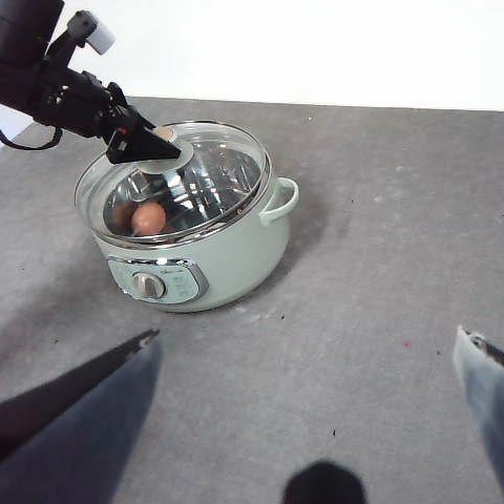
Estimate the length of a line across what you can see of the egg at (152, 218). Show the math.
True size ~ 4.4 cm
Endpoints: (131, 220), (165, 217)
Size in the image = sqrt((165 - 131)**2 + (220 - 217)**2) = 34 px
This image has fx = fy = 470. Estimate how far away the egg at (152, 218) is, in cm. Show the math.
Depth = focal length * true size / size in the image = 470 * 4.4 / 34 = 60.8 cm
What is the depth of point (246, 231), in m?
0.55
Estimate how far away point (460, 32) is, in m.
0.78
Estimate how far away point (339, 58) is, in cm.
87.6
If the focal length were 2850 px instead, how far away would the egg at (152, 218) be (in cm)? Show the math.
Depth = focal length * true size / size in the image = 2850 * 4.4 / 34 = 368.8 cm
